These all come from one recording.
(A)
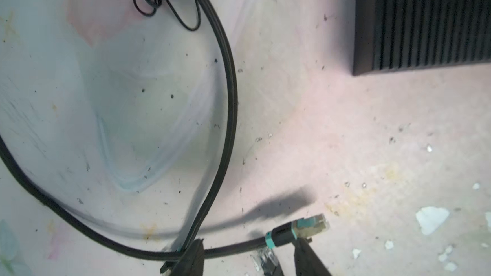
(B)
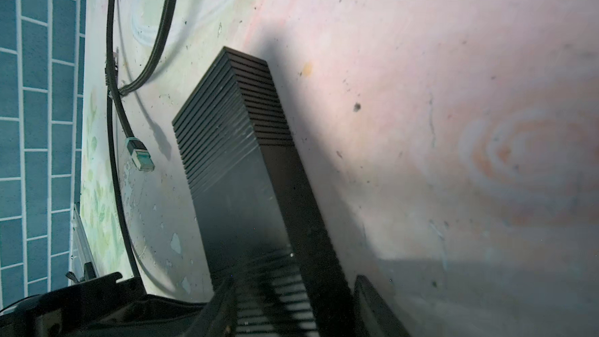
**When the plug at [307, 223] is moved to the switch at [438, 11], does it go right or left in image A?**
right

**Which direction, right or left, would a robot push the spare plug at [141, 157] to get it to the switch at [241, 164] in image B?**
right

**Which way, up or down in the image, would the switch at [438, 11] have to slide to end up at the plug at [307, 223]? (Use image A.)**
down

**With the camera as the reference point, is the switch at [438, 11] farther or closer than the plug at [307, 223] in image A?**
closer

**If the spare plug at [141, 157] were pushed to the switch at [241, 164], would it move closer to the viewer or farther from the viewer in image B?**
closer

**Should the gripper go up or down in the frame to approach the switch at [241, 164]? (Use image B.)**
up

